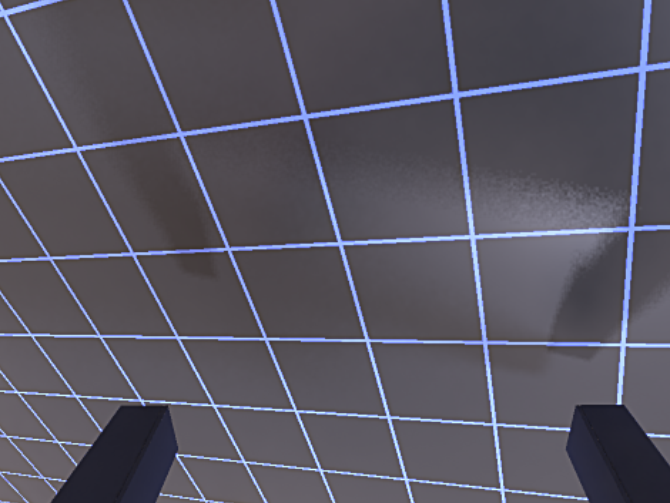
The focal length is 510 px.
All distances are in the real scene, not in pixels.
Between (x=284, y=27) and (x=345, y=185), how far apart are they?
0.110ft

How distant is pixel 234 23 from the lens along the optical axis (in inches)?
3.95

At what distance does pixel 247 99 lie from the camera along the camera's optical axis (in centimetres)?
10.8

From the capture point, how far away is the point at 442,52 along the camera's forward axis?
0.09 meters

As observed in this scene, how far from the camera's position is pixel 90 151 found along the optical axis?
0.424ft

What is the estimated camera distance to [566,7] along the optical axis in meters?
0.08

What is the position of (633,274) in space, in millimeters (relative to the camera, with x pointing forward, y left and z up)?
(103, -62, -5)

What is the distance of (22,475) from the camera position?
25.9 cm

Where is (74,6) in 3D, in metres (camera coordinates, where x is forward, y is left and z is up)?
(0.109, 0.053, 0.050)

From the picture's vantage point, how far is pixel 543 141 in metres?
0.09

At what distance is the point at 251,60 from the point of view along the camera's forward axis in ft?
0.34

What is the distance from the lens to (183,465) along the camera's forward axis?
8.12 inches

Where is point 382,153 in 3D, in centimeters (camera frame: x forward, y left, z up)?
(10.6, -1.0, 2.0)
